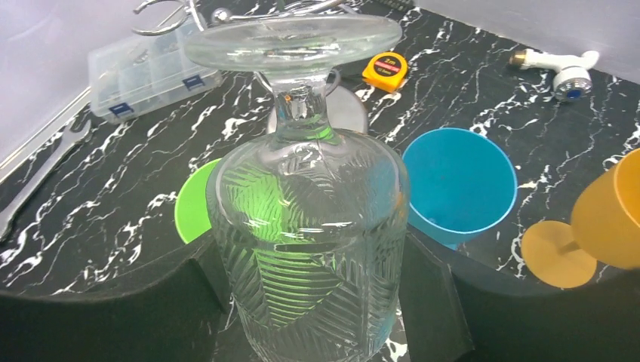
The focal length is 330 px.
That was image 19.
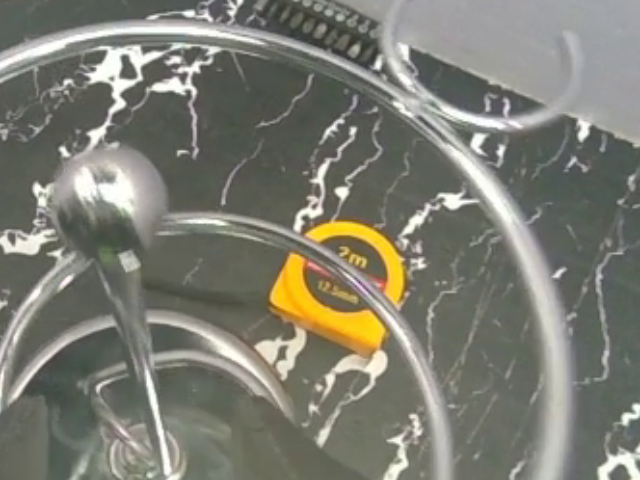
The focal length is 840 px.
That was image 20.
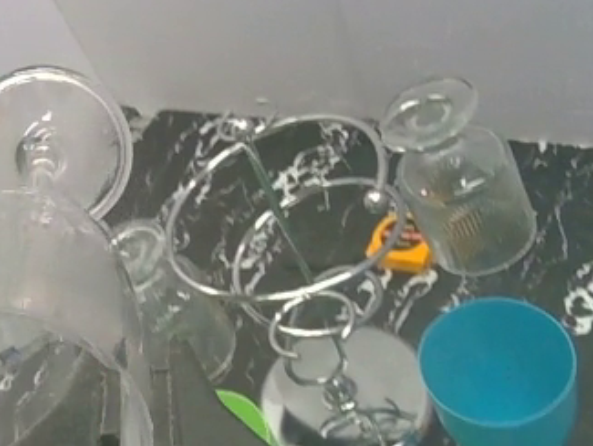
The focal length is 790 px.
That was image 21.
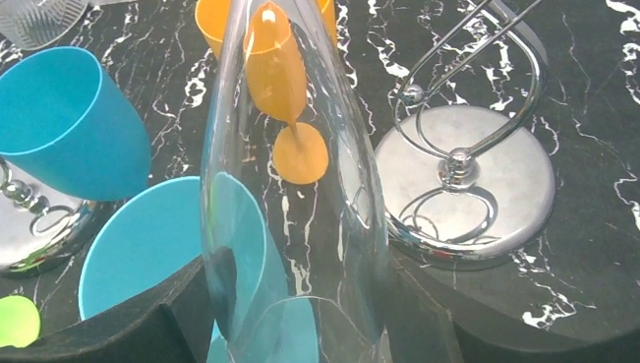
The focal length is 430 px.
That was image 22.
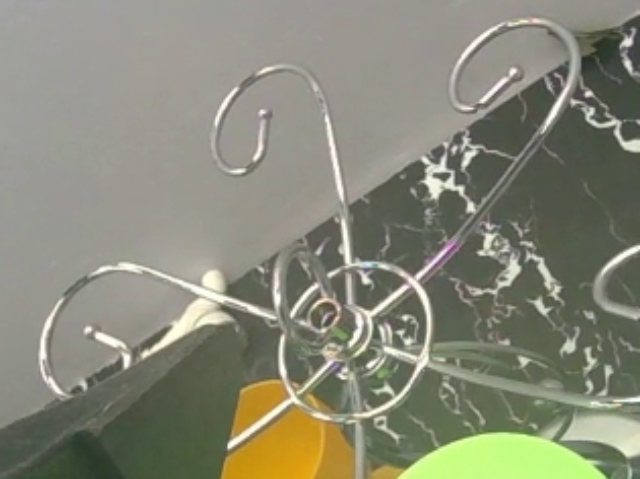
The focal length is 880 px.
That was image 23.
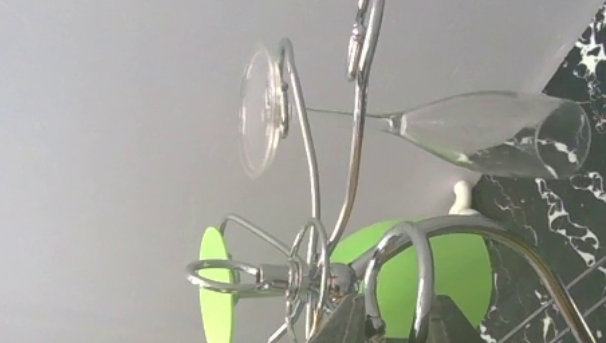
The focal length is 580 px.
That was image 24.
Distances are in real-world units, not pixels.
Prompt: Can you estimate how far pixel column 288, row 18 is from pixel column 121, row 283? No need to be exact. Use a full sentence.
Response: The direct distance between pixel column 121, row 283 and pixel column 288, row 18 works out to 0.38 meters.

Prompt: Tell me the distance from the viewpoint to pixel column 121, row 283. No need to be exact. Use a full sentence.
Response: The z-distance from the camera to pixel column 121, row 283 is 0.73 meters.

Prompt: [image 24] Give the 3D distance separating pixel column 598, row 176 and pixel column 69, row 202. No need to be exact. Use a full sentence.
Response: Between pixel column 598, row 176 and pixel column 69, row 202, the distance is 0.53 meters.

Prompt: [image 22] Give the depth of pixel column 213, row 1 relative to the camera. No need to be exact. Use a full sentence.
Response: From the lens, pixel column 213, row 1 is about 0.28 meters away.

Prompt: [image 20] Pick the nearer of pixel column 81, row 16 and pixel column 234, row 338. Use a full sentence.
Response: Measured from the camera, the closer of pixel column 81, row 16 and pixel column 234, row 338 is pixel column 234, row 338.

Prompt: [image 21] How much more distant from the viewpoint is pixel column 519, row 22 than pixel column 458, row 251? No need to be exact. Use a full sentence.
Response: The distance from the camera to pixel column 519, row 22 exceeds that to pixel column 458, row 251 by 0.21 meters.

